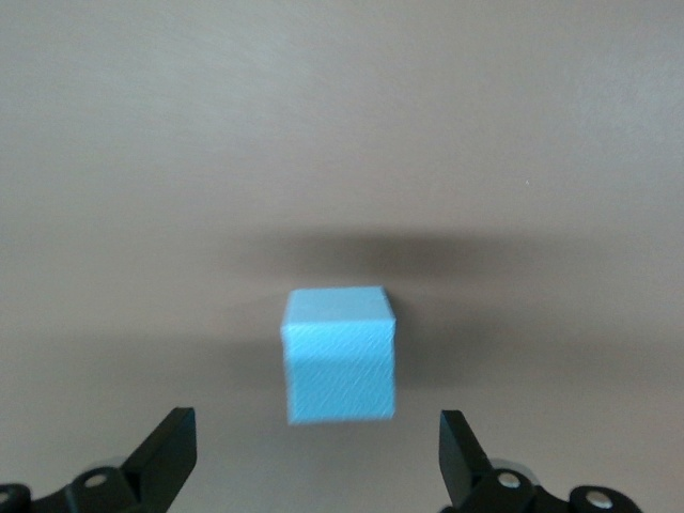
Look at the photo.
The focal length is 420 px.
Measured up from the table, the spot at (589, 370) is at 0.0 centimetres.
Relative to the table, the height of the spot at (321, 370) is 8.0 centimetres.
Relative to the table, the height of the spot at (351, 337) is 7.9 centimetres.
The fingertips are 13.5 centimetres off the table.
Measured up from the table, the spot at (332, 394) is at 8.1 centimetres.
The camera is 27.8 centimetres above the table.
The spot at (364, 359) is 8.0 centimetres above the table.
